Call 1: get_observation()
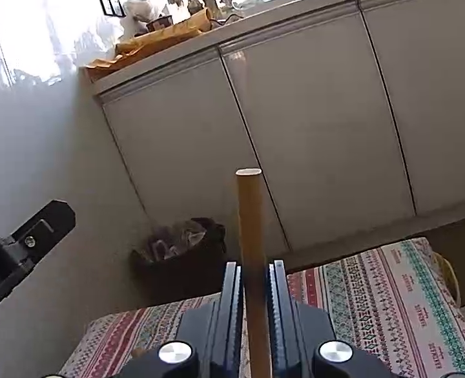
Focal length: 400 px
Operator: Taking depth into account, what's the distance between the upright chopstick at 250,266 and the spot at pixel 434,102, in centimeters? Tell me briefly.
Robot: Looks like 107.7 cm.
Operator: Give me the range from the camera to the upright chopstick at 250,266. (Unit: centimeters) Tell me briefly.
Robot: Estimated at 11.4 cm.
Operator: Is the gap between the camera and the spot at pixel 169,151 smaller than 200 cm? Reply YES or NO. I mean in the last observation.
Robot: YES.
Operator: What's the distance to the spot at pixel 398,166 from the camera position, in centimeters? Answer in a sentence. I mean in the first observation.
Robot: The depth is 107.9 cm.
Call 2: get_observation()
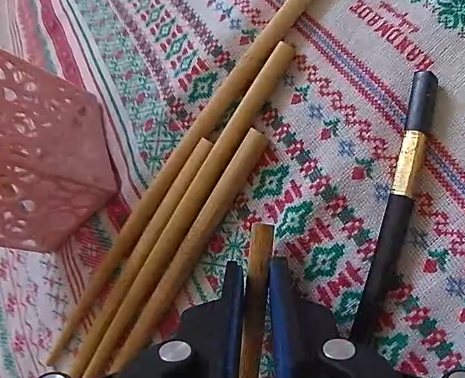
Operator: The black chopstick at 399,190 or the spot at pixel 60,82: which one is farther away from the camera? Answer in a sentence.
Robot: The spot at pixel 60,82 lies farther out.
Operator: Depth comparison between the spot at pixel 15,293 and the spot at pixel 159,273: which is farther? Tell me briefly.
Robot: Farther: the spot at pixel 15,293
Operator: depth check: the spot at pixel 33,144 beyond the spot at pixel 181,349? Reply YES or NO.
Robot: YES.
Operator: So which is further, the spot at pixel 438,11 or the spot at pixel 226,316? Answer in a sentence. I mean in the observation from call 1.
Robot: I'd go with the spot at pixel 438,11.
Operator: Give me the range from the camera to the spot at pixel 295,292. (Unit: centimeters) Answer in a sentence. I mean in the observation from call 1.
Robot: It's 59.2 cm away.
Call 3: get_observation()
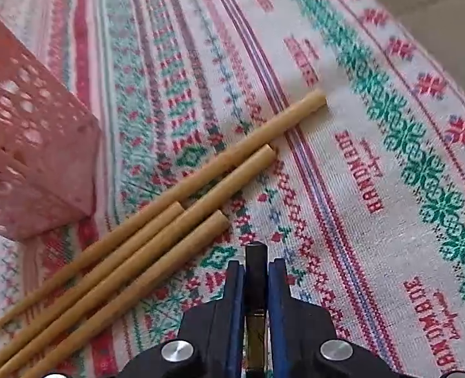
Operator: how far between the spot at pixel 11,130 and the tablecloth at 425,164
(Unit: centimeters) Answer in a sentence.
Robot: They're about 18.7 cm apart.
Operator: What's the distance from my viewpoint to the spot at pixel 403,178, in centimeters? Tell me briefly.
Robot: Around 15.9 cm.
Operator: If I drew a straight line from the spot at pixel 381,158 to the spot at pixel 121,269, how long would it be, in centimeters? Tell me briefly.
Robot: About 13.1 cm.
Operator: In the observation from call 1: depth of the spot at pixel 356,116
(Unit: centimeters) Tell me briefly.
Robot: Somewhere near 105.3 cm.
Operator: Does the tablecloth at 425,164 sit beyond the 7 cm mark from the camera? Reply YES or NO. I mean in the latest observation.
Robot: YES.
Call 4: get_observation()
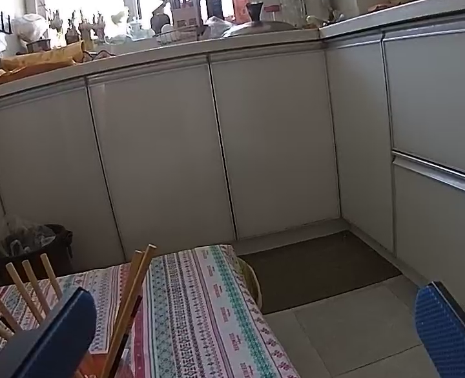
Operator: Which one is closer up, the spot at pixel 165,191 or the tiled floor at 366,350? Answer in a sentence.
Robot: The tiled floor at 366,350 is in front.
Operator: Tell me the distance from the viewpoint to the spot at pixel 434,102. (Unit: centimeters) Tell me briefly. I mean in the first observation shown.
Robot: 99.7 cm.
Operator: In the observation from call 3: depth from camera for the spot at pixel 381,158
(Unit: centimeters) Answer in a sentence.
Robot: The depth is 16.7 cm.
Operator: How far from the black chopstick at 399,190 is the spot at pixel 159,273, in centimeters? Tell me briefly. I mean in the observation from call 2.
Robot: Close to 8.8 cm.
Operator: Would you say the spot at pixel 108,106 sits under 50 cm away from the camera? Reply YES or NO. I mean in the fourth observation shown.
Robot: NO.
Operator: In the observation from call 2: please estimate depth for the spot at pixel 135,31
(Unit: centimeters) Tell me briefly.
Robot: Roughly 18.9 cm.
